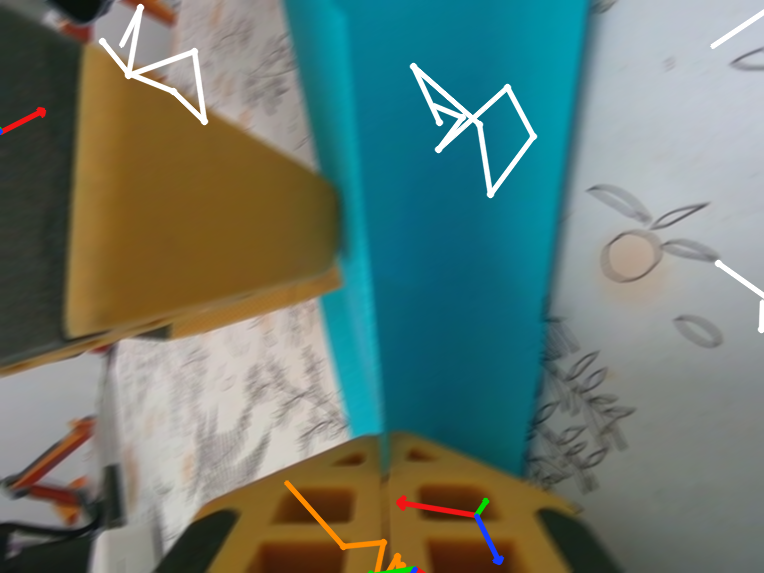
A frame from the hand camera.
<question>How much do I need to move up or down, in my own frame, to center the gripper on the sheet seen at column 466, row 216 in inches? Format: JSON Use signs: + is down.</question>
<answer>{"down_in": -1.8}</answer>
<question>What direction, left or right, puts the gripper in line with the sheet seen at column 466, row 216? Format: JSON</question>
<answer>{"estimate": "right"}</answer>
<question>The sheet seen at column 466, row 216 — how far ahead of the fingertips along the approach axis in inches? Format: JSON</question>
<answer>{"estimate_in": 0.4}</answer>
